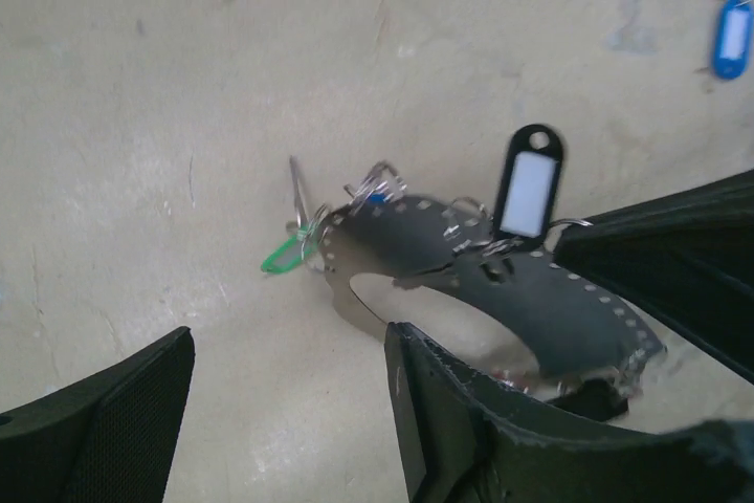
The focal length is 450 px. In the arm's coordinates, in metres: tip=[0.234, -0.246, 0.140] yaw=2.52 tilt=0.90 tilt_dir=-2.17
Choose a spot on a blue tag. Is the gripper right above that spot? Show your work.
Blue tag: at (730, 58)
Going straight down, the gripper lands at: (310, 308)
Gap right in the image ≈ 0.251 m
Gap up in the image ≈ 0.151 m
Image right, in the arm's axes = (cos(yaw), sin(yaw)) = (cos(2.52), sin(2.52)) = (-0.813, 0.582)
Image up, in the arm's axes = (-sin(yaw), cos(yaw)) = (-0.582, -0.813)
Move = gap right × image right + gap up × image up = 0.251 × (-0.813, 0.582) + 0.151 × (-0.582, -0.813) = (-0.292, 0.023) m
Target = tip + move = (0.234, -0.246) + (-0.292, 0.023) = (-0.058, -0.223) m
Distance to move = √((-0.292)² + 0.023²) = 0.293 m
Lined up (within 0.02 m)? 0.293 ≥ 0.02, so no
